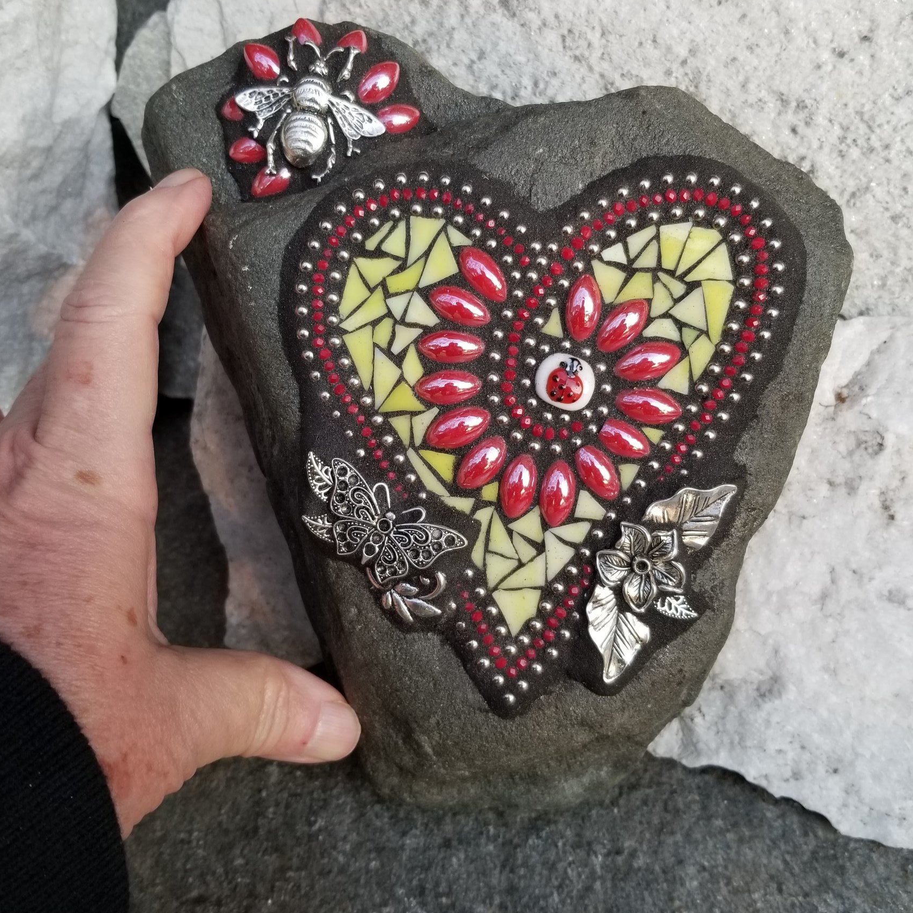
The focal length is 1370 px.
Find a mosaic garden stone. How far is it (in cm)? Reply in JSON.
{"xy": [503, 389], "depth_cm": 33.5}
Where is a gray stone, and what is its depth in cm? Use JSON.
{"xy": [348, 619], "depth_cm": 34.1}
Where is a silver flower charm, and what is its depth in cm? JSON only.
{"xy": [650, 572], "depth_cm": 33.2}
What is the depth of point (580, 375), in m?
0.329
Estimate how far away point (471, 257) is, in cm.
33.4
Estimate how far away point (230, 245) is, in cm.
34.1
